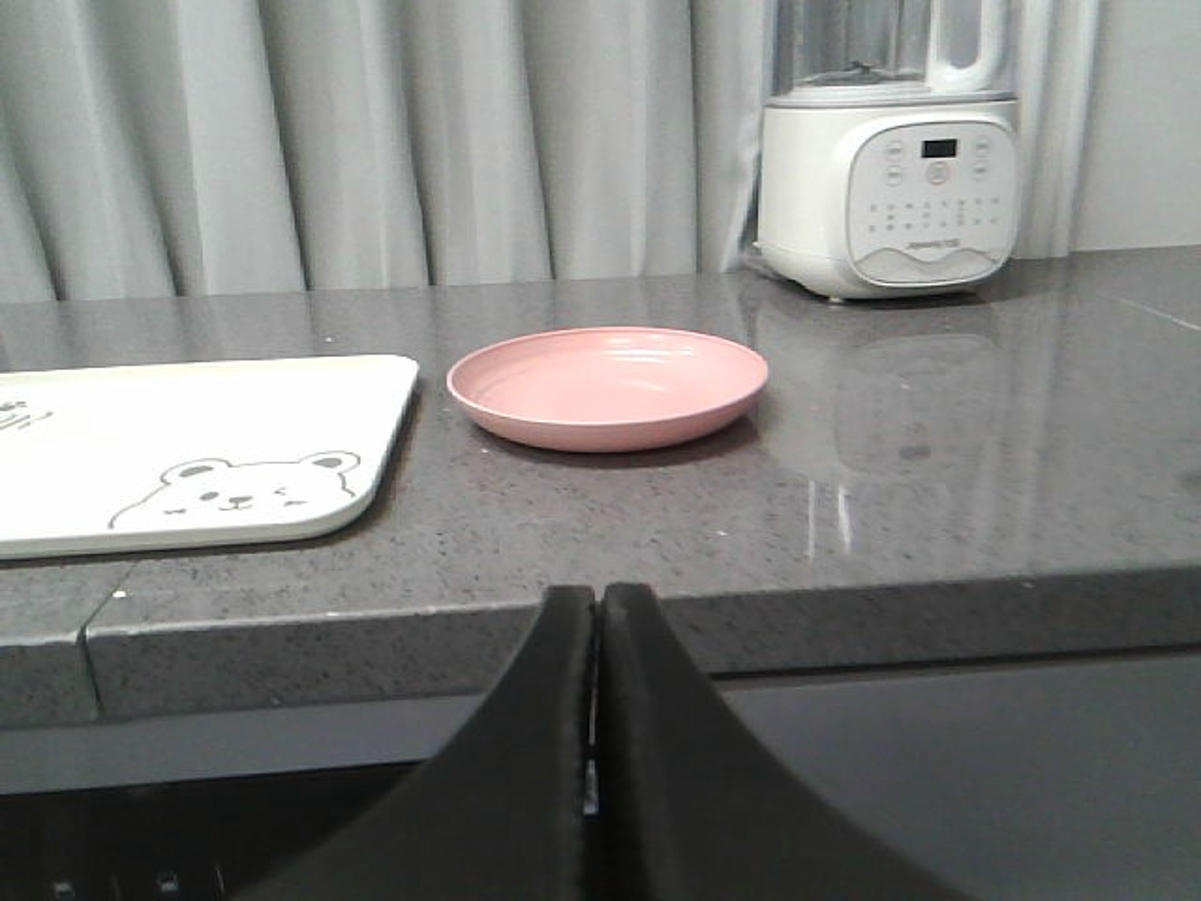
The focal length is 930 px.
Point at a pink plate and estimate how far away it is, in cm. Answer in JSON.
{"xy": [603, 389], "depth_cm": 61.3}
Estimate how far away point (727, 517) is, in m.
0.449
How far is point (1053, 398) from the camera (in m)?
0.585
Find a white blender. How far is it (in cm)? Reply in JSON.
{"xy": [890, 141], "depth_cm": 75.2}
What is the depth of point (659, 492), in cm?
47.5
